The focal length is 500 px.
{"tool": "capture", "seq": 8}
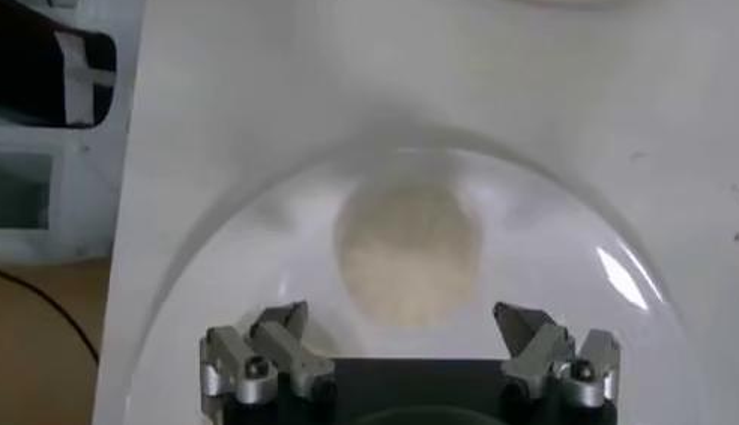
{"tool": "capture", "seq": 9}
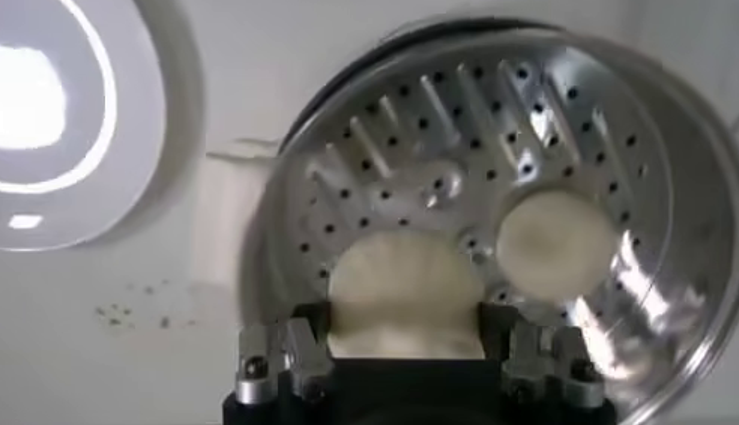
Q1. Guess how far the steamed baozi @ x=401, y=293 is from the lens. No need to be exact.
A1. 9in

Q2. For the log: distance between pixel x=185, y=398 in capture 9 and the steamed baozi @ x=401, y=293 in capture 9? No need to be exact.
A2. 18in

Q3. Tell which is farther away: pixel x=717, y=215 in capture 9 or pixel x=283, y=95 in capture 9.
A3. Pixel x=283, y=95 in capture 9

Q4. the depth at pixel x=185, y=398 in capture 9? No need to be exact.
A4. 23in

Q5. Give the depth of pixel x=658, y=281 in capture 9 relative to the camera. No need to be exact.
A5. 14in

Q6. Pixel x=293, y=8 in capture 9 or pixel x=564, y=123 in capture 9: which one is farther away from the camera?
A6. Pixel x=293, y=8 in capture 9

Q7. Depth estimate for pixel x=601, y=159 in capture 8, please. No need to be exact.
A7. 13in

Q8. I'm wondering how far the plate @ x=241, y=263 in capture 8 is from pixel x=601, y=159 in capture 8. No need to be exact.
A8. 9in

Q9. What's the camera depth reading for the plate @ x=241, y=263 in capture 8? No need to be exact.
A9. 11in

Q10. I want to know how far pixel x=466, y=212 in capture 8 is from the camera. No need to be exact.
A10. 12in

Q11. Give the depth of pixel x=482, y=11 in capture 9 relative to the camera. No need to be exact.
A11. 17in

